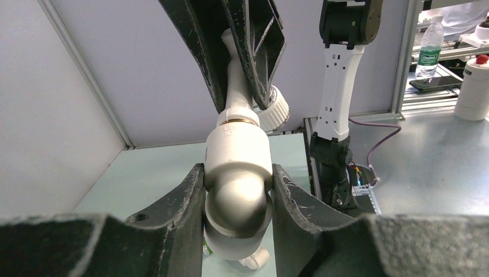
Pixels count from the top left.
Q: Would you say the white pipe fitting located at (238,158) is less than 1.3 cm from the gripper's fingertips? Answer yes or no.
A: no
